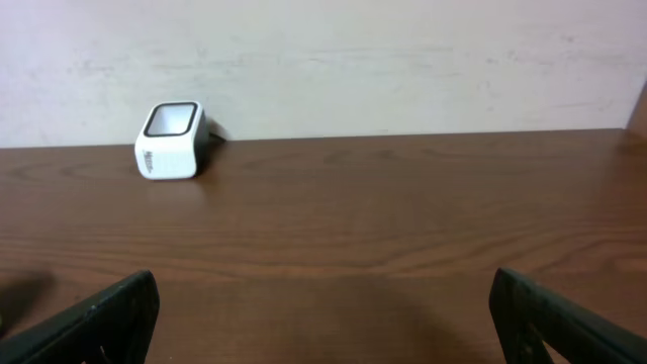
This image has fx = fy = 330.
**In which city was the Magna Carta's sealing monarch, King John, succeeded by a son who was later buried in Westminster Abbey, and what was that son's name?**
King John's son was Henry III, who was crowned in Gloucester in 1216 and was later buried in Westminster Abbey.

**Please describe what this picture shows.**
The picture shows a brown wood-grain surface against a pale wall, with a small white device near the back left and two dark gripper fingers at the lower edge.

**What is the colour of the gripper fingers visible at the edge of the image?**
Black

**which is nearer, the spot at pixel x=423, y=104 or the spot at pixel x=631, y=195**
spot at pixel x=631, y=195

